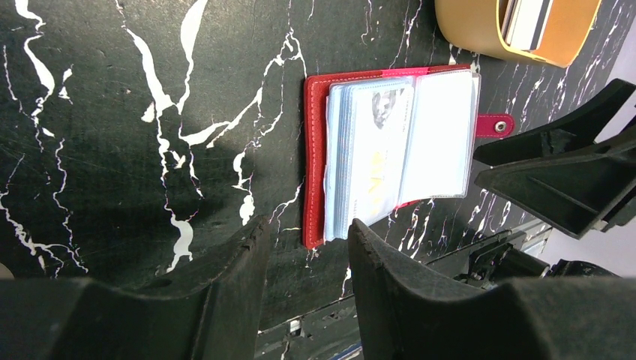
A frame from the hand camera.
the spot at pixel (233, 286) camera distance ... 8 centimeters
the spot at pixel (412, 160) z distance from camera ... 23 centimeters
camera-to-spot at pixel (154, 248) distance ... 14 centimeters
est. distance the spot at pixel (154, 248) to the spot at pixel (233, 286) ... 8 centimeters
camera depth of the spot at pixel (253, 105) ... 15 centimeters
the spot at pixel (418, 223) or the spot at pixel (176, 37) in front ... The spot at pixel (176, 37)
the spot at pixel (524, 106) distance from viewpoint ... 36 centimeters
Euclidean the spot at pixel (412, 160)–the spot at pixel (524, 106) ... 23 centimeters
